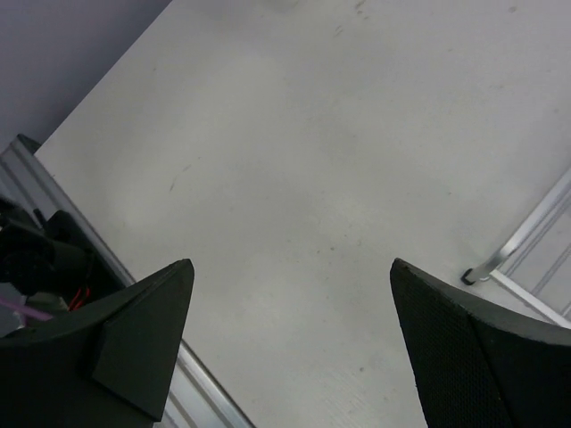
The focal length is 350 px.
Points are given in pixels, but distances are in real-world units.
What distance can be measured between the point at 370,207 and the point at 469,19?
0.260 m

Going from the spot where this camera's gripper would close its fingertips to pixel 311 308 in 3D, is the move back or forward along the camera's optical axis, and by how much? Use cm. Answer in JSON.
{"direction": "forward", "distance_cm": 21.8}

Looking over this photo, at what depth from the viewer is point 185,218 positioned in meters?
0.446

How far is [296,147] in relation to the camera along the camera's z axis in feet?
1.408

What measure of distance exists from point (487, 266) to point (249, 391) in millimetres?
259

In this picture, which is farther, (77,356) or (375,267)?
(375,267)

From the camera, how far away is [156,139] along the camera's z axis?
0.501 m

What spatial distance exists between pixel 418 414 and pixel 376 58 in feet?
1.293

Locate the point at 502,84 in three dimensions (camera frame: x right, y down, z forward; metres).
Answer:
(0.229, -0.148, 0.378)

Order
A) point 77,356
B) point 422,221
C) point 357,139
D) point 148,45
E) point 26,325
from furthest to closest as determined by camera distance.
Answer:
1. point 148,45
2. point 26,325
3. point 357,139
4. point 422,221
5. point 77,356

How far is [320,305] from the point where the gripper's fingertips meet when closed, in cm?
23.0

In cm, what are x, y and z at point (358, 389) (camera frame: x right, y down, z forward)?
(6.3, 16.2, 33.3)

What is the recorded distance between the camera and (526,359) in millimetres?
64

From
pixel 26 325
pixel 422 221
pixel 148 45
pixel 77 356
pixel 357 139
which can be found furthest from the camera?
pixel 148 45

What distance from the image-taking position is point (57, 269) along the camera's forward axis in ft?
1.284

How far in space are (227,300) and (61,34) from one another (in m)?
0.491

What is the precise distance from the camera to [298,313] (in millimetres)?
370

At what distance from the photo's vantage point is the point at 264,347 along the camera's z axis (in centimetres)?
37.0

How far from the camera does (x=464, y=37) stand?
1.337 ft

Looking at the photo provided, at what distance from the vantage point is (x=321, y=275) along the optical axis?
37.5cm

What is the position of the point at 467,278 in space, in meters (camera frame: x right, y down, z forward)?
(0.160, 0.054, 0.321)

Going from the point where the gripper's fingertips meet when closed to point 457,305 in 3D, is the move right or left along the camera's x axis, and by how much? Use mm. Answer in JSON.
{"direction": "right", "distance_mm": 46}

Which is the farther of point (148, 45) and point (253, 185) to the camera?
point (148, 45)

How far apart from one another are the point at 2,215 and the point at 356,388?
1.279 feet

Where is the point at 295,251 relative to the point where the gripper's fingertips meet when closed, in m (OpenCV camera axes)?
(0.005, 0.018, 0.241)

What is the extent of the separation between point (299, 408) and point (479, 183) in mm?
289

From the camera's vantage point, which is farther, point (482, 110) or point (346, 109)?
point (346, 109)
